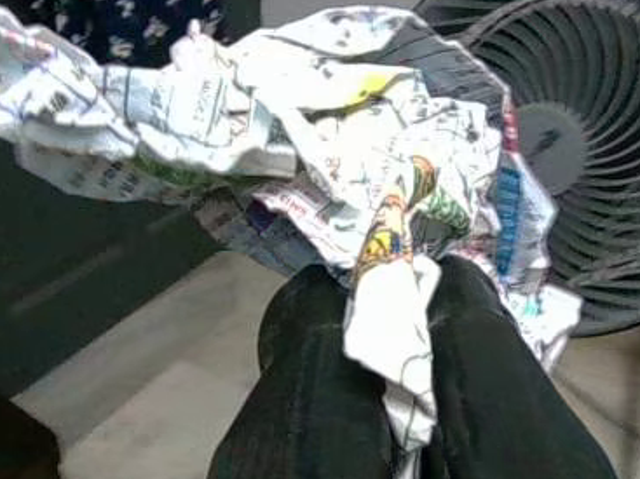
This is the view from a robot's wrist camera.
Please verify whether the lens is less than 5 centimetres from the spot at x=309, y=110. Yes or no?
No
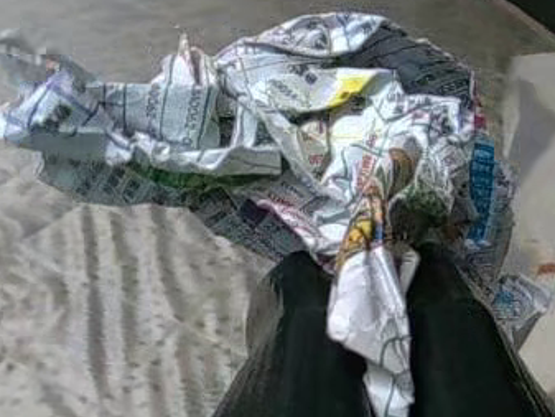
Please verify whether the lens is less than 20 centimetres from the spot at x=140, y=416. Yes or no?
No
